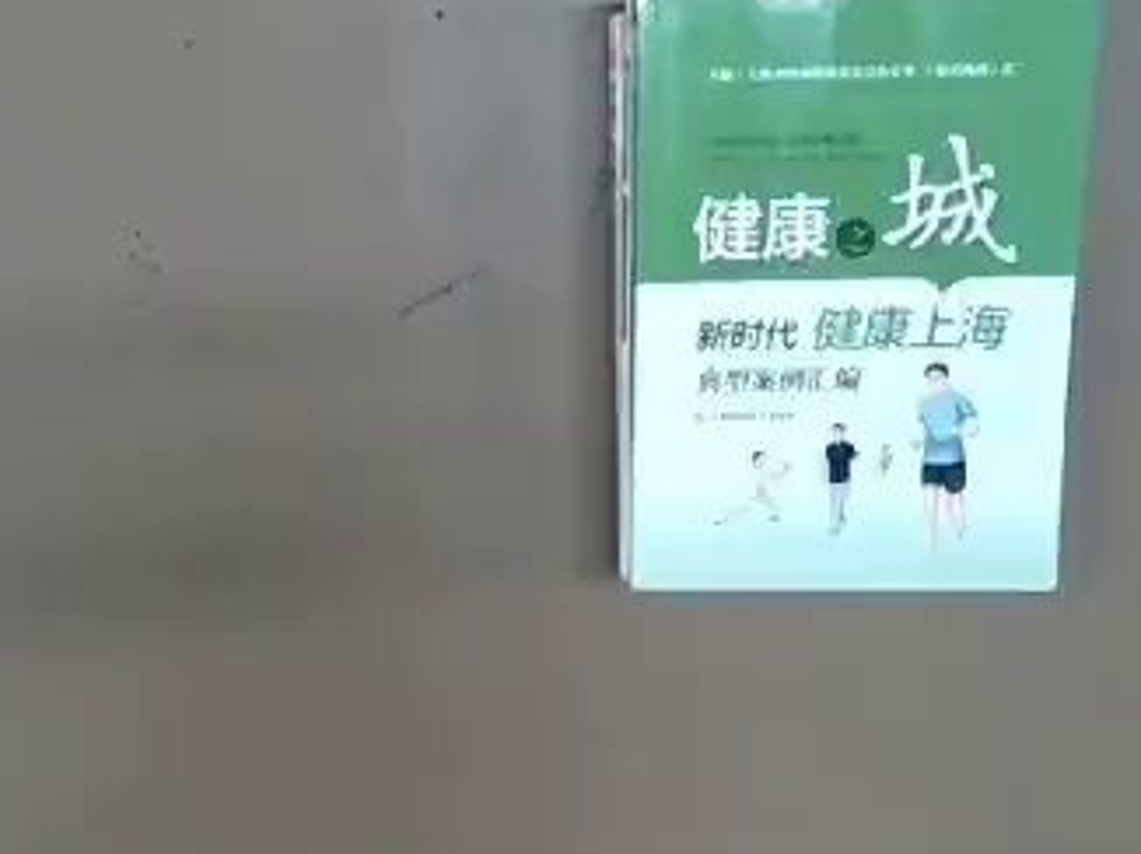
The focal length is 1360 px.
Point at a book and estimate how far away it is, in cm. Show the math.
Position in the image: (852, 159)
Endpoints: (621, 281), (1076, 281)
Size in pixels = 1076 − 621 = 455 px
Real size ≈ 17.7 cm
Distance = focal length × real size ÷ size in pixels = 1360 × 17.7 ÷ 455 = 52.9 cm
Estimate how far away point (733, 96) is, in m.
0.513
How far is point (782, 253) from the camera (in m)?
0.526
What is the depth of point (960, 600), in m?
0.595
